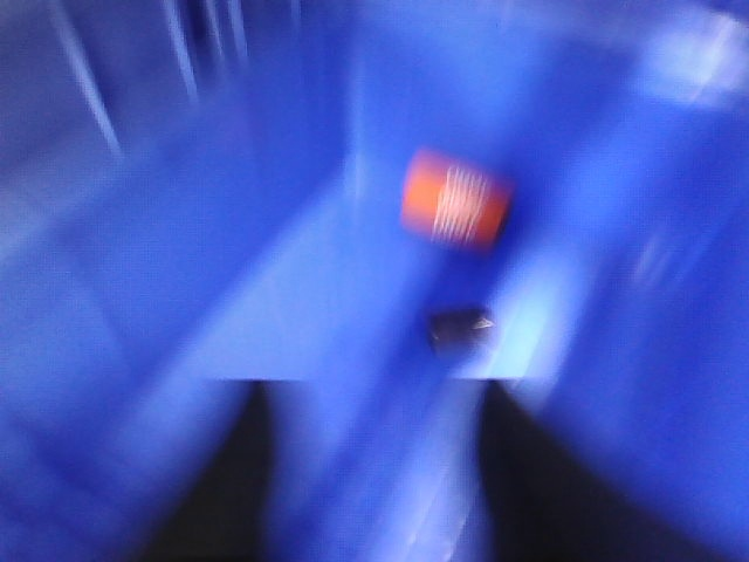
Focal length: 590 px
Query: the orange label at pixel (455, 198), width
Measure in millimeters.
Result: Somewhere near 78 millimeters.
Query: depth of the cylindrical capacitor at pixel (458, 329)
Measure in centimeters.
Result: 37.8 centimeters, roughly.
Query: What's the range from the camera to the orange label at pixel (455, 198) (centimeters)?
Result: The orange label at pixel (455, 198) sits about 42.1 centimeters away.
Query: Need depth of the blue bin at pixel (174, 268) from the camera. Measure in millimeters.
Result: Around 335 millimeters.
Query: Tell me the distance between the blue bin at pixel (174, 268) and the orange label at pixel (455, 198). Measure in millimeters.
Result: I'd say 198 millimeters.
